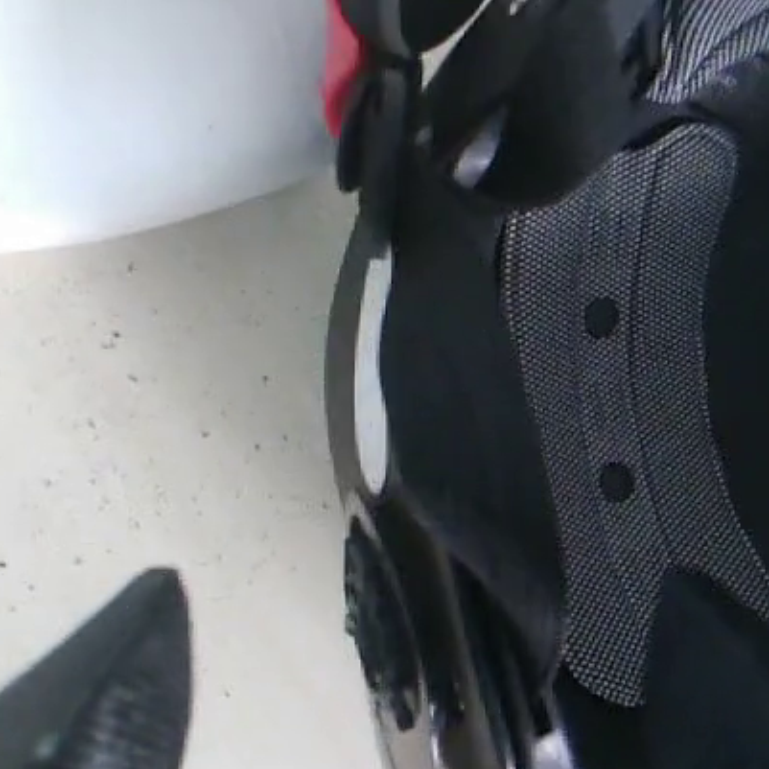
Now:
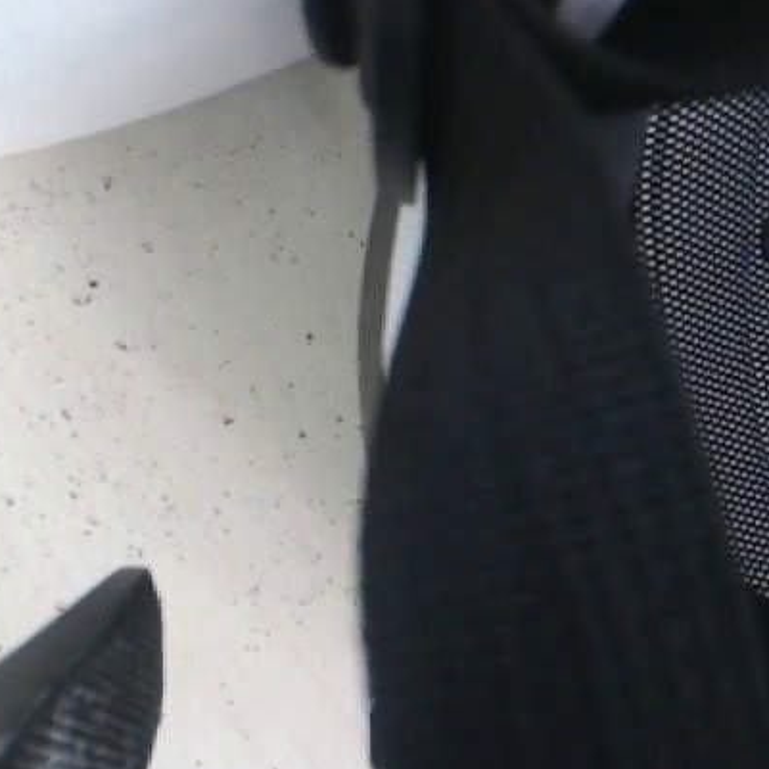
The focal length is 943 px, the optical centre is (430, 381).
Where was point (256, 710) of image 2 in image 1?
[215, 649]
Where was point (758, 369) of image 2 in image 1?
[584, 407]
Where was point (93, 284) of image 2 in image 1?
[116, 335]
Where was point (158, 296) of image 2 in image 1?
[160, 344]
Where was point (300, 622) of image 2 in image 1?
[250, 585]
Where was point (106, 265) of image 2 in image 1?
[126, 322]
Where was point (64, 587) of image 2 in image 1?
[82, 546]
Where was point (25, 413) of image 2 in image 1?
[63, 421]
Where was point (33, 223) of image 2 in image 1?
[77, 291]
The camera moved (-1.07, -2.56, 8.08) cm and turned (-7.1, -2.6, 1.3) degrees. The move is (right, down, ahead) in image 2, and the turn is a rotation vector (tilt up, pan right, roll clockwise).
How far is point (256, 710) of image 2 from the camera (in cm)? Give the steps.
Match in image 1: (215, 649)
Lens distortion: small
Corrected for the turn = (215, 649) rotated by (7.1, 2.6, -1.3) degrees = (269, 529)
Disparity in y = 529 - 710 = -181 px
Pixels from centre = 529 - 381 = 148 px
Depth = (focal length × move down - pixels from centre × move ahead) / disparity = (943 × (-2.56) - 148 × 8.08) / (-181) = (-2414.08 - 1195.84) / (-181) = -3609.92 / (-181) = 19.9 cm
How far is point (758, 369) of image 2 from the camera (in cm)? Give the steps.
Match in image 1: (584, 407)
Lens distortion: small
Corrected for the turn = (584, 407) rotated by (7.1, 2.6, -1.3) degrees = (628, 286)
Disparity in x = 628 - 758 = -130 px
Pixels from centre = 628 - 430 = 198 px
Depth = (focal length × move right - pixels from centre × move ahead) / disparity = (943 × (-1.07) - 198 × 8.08) / (-130) = (-1009.01 - 1599.84) / (-130) = -2608.85 / (-130) = 20.1 cm
